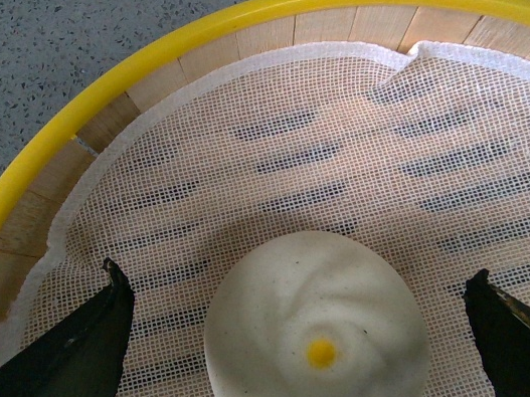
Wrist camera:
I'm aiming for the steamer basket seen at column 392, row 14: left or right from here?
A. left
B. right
B.
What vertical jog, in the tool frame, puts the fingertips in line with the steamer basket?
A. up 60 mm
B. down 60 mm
A.
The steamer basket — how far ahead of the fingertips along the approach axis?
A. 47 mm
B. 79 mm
A.
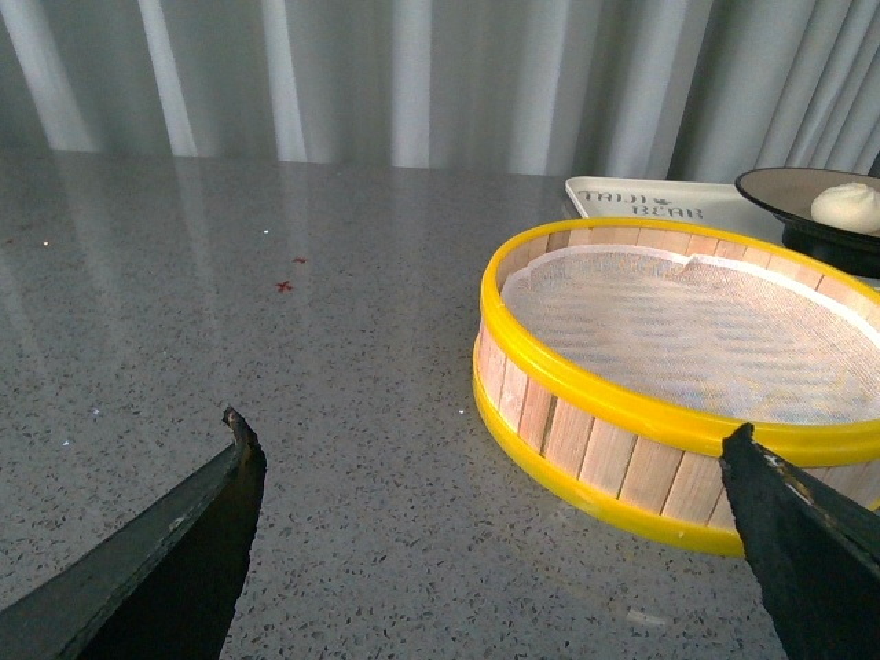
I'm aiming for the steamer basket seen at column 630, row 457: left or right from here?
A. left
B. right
B.
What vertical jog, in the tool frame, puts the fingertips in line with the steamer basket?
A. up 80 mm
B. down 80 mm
B.
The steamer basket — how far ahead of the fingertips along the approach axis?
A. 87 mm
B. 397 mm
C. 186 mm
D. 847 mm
A.
